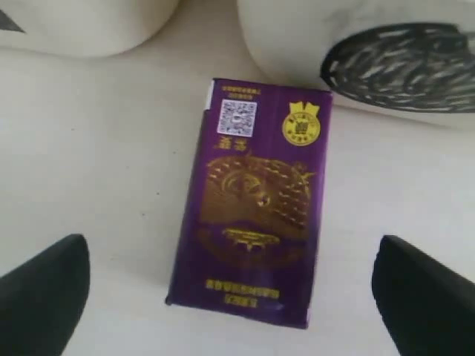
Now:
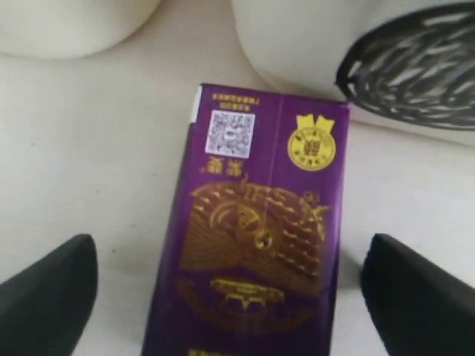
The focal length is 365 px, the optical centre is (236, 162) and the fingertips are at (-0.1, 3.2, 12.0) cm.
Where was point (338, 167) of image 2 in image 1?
[322, 142]
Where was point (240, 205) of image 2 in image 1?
[245, 173]
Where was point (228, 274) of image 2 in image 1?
[236, 225]
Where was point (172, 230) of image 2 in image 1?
[192, 193]
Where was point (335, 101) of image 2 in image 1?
[321, 91]
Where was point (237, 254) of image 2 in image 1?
[243, 210]
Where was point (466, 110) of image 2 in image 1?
[423, 96]
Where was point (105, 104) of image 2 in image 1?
[133, 95]
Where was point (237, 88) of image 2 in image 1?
[243, 81]
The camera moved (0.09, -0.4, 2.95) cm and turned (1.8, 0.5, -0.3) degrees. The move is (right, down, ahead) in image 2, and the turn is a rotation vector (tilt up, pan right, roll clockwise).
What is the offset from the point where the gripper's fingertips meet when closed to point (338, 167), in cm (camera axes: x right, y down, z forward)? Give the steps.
Match in image 1: (322, 142)
Lens distortion: small
With the camera's turn undone = (322, 142) rotated by (-1.8, -0.5, 0.3) degrees = (319, 154)
Parallax in x = 319 - 338 = -19 px
Pixels from centre = 319 - 236 = 83 px
Depth = (focal length * move right - pixels from centre * move ahead) / parallax = (365 * 0.09 - 83 * 2.95) / (-19) = (32.85 - 244.85) / (-19) = -212 / (-19) = 11.2 cm
Right of the camera = (x - centre x) * depth / focal length = (338 - 236) * 11.2 / 365 = 3.1 cm
Down from the camera = (y - centre y) * depth / focal length = (167 - 162) * 11.2 / 365 = 0.2 cm
Offset = (right, down, depth) - fingertips = (3.1, 0.2, 11.2) - (-0.1, 3.2, 12.0) = (3.2, -3.0, -0.8) cm
Between the fingers? no
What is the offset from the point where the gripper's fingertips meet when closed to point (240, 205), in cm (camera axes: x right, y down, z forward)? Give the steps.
Match in image 1: (245, 173)
Lens distortion: small
With the camera's turn undone = (245, 173) rotated by (-1.8, -0.5, 0.3) degrees = (242, 185)
Parallax in y = 185 - 205 = -20 px
Pixels from centre = 185 - 162 = 23 px
Depth = (focal length * move down - pixels from centre * move ahead) / parallax = (365 * (-0.4) - 23 * 2.95) / (-20) = (-146 - 67.85) / (-20) = -213.85 / (-20) = 10.7 cm
Right of the camera = (x - centre x) * depth / focal length = (240 - 236) * 10.7 / 365 = 0.1 cm
Down from the camera = (y - centre y) * depth / focal length = (205 - 162) * 10.7 / 365 = 1.3 cm
Offset = (right, down, depth) - fingertips = (0.1, 1.3, 10.7) - (-0.1, 3.2, 12.0) = (0.2, -1.9, -1.3) cm
Between the fingers? no
